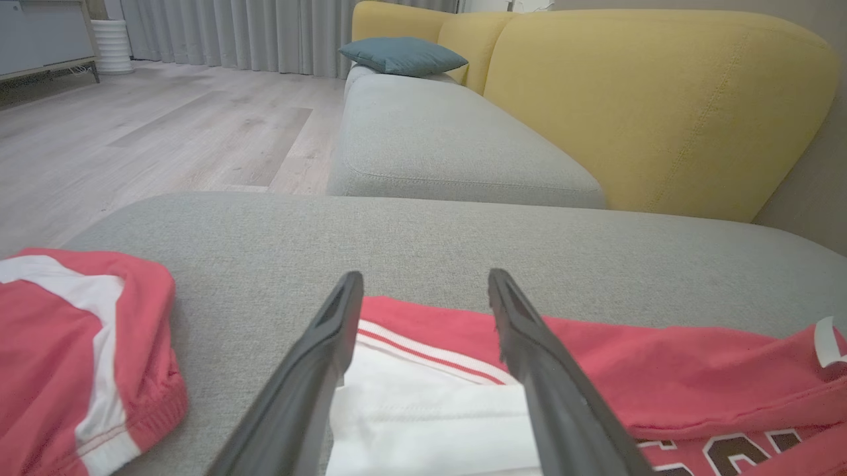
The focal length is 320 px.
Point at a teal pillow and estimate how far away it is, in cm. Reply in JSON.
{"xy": [407, 57], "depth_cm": 146.5}
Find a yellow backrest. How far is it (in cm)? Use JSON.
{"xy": [677, 96], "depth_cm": 56.3}
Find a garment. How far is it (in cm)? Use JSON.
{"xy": [92, 389], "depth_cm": 13.7}
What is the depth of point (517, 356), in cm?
7.9
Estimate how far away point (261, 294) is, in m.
0.237
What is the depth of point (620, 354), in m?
0.200
